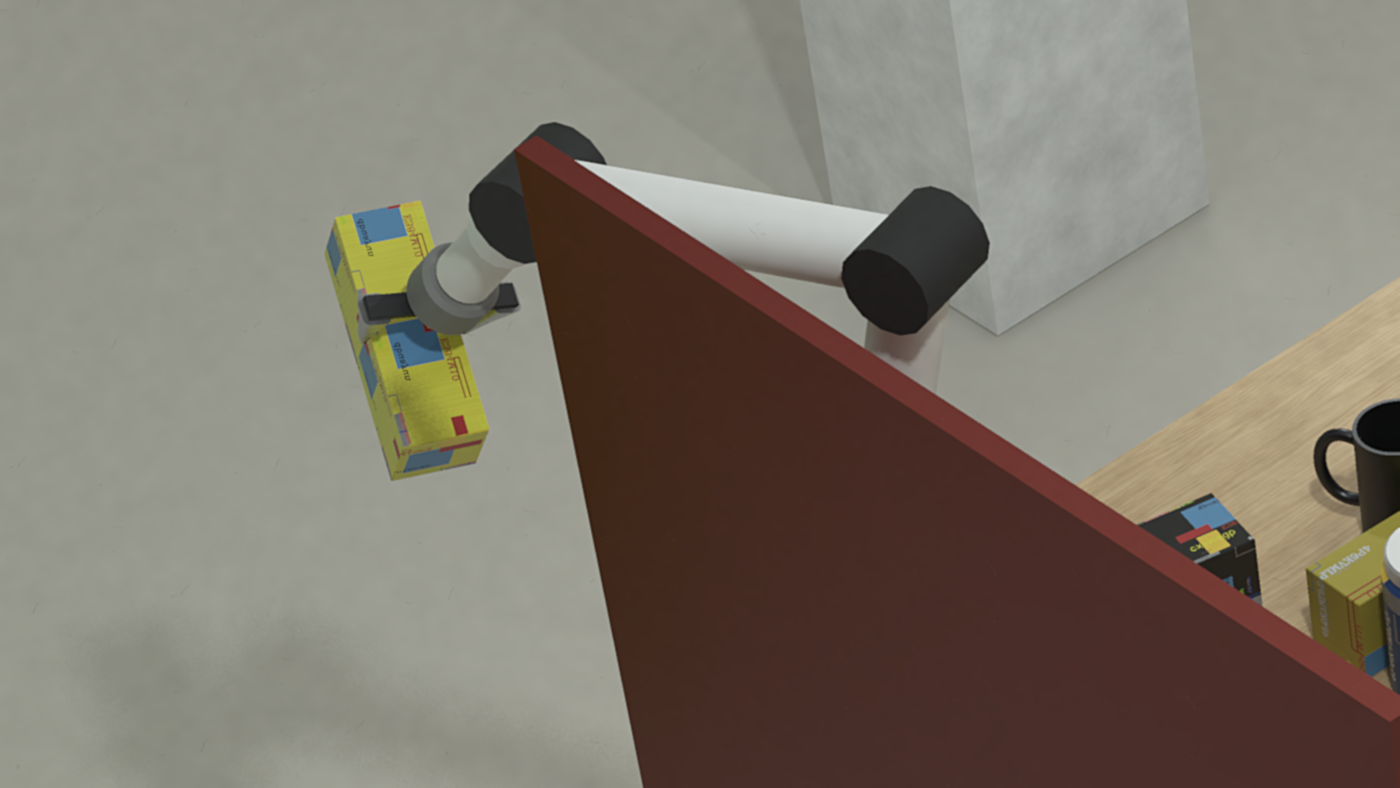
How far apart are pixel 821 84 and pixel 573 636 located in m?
0.678

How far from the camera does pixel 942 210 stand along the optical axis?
13.987ft

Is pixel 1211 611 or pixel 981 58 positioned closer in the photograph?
pixel 1211 611

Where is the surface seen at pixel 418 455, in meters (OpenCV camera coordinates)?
(-0.215, 0.047, 4.644)

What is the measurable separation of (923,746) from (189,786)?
1.848m

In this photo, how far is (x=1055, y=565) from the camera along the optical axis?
381.7 centimetres

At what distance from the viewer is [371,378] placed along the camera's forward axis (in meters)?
4.675

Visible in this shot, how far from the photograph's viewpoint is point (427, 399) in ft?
15.216

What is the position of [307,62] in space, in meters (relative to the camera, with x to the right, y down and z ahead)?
(-0.435, -0.367, 6.754)

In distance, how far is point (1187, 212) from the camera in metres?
6.291

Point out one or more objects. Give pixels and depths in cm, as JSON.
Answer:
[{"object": "box", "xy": [405, 351], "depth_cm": 465.0}]

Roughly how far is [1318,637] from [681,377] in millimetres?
616

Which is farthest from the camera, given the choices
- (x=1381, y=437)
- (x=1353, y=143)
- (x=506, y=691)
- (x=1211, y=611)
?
(x=1353, y=143)

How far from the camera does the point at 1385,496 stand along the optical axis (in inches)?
177.30

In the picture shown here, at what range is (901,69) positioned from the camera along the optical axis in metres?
6.075

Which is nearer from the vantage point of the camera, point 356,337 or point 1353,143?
point 356,337

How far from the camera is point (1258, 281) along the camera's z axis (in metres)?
6.200

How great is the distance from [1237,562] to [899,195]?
189.3 centimetres
